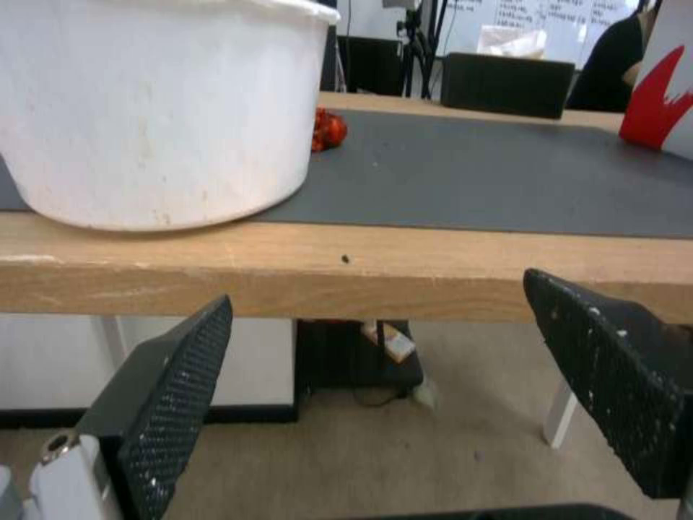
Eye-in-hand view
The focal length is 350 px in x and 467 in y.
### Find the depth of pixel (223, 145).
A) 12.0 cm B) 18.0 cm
B) 18.0 cm

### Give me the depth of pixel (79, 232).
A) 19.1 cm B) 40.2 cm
A) 19.1 cm

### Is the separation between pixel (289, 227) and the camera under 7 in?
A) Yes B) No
B) No

